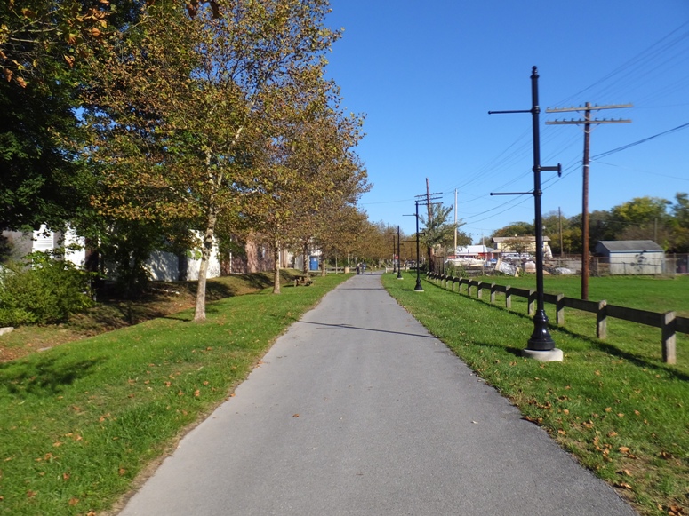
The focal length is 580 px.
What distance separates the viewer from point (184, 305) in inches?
1028

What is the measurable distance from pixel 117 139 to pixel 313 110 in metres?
5.02

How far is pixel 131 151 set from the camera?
48.6 ft

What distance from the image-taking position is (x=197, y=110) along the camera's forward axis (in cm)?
1446

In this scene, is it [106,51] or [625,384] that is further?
[106,51]

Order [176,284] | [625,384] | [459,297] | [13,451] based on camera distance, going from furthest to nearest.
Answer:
[176,284] > [459,297] > [625,384] > [13,451]

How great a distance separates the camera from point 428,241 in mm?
55781

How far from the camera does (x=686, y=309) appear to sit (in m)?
19.8

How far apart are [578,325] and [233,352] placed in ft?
30.2

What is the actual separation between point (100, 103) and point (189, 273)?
81.8 ft

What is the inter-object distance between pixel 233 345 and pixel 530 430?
278 inches

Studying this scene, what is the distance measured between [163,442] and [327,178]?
44.9ft

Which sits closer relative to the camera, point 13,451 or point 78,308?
point 13,451

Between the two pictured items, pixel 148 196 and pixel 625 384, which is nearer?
pixel 625 384

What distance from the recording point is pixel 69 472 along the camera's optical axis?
4.80 metres

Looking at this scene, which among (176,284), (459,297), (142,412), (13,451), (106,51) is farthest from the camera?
(176,284)

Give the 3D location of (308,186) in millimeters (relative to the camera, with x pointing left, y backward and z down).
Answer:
(992, -15766, -1960)

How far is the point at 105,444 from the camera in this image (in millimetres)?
5520

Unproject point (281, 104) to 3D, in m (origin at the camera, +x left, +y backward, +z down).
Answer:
(1.59, -14.60, -3.88)

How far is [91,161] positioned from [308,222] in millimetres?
16073

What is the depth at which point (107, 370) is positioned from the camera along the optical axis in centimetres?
911

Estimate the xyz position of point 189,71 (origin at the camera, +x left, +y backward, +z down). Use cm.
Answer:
(400, -1498, -483)

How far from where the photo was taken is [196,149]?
1539cm
